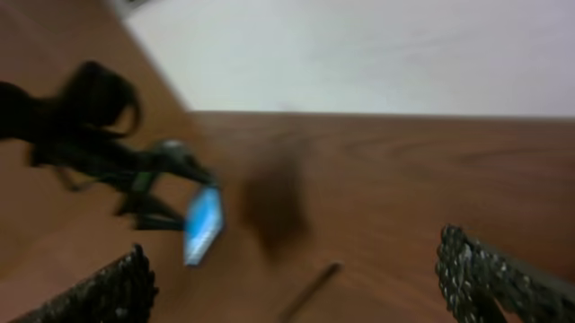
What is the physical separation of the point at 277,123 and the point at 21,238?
0.754 m

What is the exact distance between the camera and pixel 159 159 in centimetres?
34.9

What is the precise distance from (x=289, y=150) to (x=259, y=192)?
122 mm

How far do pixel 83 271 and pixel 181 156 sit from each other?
0.464 meters

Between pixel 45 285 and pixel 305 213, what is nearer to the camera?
pixel 305 213

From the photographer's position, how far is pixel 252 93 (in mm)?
791

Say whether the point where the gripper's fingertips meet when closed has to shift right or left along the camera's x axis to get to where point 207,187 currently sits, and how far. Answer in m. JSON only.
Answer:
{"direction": "left", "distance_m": 0.109}

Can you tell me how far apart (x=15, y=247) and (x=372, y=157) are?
0.941 meters

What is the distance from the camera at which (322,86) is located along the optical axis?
63.4cm

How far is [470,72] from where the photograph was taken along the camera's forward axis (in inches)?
17.56

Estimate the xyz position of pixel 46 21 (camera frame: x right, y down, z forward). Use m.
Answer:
(-0.622, -0.363, 0.755)

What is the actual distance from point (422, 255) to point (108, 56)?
962 mm

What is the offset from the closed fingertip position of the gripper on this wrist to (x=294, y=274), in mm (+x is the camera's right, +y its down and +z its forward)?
(14, 128, 320)

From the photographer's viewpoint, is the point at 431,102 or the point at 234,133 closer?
the point at 431,102

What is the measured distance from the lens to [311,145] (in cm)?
61.9

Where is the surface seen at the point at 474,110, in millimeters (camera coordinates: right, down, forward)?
(320, -83, 487)

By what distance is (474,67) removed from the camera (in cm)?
43.9

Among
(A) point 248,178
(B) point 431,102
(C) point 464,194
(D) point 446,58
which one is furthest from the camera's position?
(A) point 248,178

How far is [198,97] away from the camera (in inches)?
38.54

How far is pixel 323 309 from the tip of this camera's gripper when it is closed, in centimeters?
31.1

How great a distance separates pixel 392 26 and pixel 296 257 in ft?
1.283

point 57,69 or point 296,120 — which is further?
point 57,69

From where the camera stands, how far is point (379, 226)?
0.415 meters

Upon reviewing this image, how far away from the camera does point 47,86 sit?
0.775 meters

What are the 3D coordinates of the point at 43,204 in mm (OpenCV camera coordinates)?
(-668, 122, 800)

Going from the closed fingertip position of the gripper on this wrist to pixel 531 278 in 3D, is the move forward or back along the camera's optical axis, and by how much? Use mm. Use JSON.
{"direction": "back", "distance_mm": 30}

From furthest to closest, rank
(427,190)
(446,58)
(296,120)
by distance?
(296,120)
(446,58)
(427,190)
